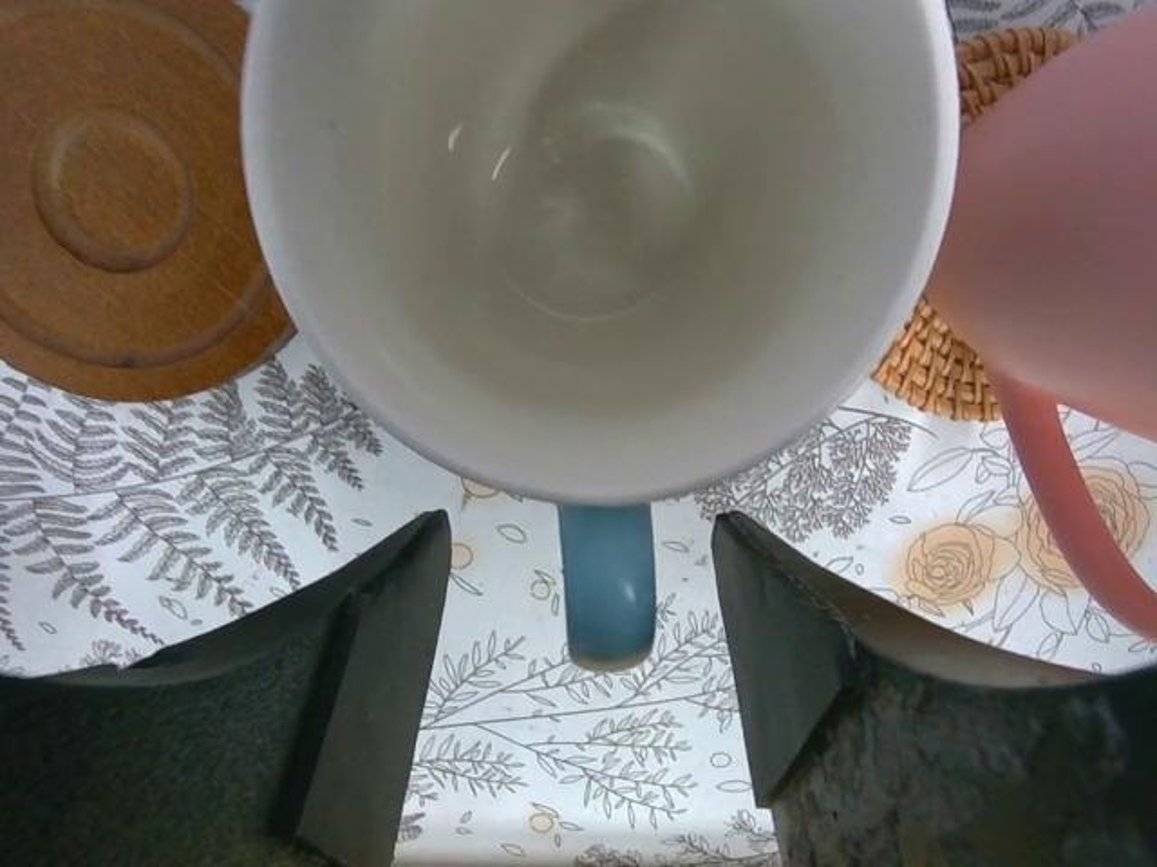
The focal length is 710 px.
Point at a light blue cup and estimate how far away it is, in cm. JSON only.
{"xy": [597, 244], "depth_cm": 17.5}
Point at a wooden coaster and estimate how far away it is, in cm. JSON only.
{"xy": [138, 297], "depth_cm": 18.1}
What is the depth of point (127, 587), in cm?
20.9
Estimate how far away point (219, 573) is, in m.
0.208
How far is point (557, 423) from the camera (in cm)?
10.0
